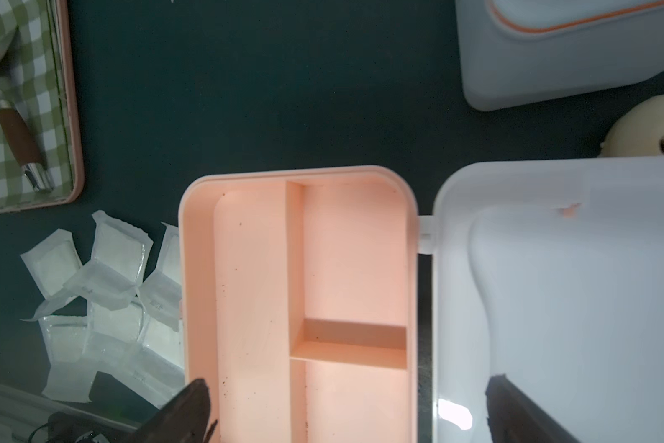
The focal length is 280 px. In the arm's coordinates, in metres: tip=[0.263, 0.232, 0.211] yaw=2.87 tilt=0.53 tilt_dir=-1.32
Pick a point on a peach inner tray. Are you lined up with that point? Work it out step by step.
Peach inner tray: at (298, 243)
Where the gripper would land: (384, 316)
Gap right in the picture ≈ -0.060 m
Gap up in the picture ≈ 0.044 m
Picture right, in the arm's axes = (cos(yaw), sin(yaw)) = (cos(2.87), sin(2.87)) = (-0.963, 0.268)
Picture up, in the arm's axes = (-sin(yaw), cos(yaw)) = (-0.268, -0.963)
Move = gap right × picture right + gap up × picture up = -0.060 × (-0.963, 0.268) + 0.044 × (-0.268, -0.963) = (0.046, -0.058) m
Target = tip + move = (0.263, 0.232) + (0.046, -0.058) = (0.309, 0.174) m
Distance to move = √(0.046² + (-0.058)²) = 0.074 m
Lined up (within 0.02 m)? 0.074 ≥ 0.02, so no
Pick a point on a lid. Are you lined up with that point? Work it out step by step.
Lid: at (532, 11)
Where the gripper would land: (384, 316)
Gap right in the picture ≈ 0.072 m
Gap up in the picture ≈ 0.148 m
Picture right, in the arm's axes = (cos(yaw), sin(yaw)) = (cos(2.87), sin(2.87)) = (-0.963, 0.268)
Picture up, in the arm's axes = (-sin(yaw), cos(yaw)) = (-0.268, -0.963)
Move = gap right × picture right + gap up × picture up = 0.072 × (-0.963, 0.268) + 0.148 × (-0.268, -0.963) = (-0.109, -0.123) m
Target = tip + move = (0.263, 0.232) + (-0.109, -0.123) = (0.154, 0.109) m
Distance to move = √((-0.109)² + (-0.123)²) = 0.164 m
Lined up (within 0.02 m)? 0.164 ≥ 0.02, so no
